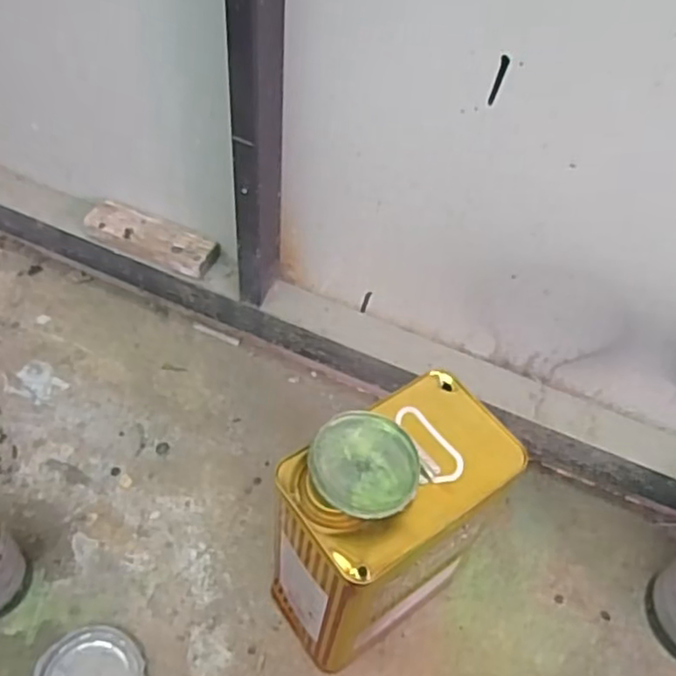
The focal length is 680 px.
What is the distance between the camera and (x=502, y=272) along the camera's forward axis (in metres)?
0.620

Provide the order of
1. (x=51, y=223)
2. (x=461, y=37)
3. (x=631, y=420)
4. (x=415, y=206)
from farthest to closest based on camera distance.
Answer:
(x=51, y=223) > (x=631, y=420) > (x=415, y=206) > (x=461, y=37)

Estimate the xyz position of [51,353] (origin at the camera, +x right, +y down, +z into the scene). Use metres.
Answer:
(-0.351, 0.019, 0.835)

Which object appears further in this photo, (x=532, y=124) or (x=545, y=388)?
(x=545, y=388)

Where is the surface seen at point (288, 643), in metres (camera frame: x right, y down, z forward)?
(-0.047, 0.290, 0.649)

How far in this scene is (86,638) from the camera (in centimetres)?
63.8

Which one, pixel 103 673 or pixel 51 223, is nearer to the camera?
pixel 103 673

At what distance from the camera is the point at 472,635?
667 mm

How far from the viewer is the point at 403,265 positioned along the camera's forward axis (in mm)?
663

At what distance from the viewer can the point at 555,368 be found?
679mm

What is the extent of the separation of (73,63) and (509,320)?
1.603 feet

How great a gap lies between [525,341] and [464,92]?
0.871ft

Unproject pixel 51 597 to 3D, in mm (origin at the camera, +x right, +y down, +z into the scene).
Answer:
(-277, 251, 660)

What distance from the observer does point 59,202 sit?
0.815m

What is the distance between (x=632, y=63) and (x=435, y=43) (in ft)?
0.445

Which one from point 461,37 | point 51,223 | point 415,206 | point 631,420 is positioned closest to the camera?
point 461,37

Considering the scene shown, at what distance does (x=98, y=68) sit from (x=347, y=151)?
10.26 inches

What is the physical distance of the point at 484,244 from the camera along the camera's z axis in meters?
0.607

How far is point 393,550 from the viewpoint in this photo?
45.1 cm

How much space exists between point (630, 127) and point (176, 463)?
1.817ft

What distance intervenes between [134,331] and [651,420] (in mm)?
604

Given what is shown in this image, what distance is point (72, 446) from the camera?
0.758 meters

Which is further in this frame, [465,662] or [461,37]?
[465,662]
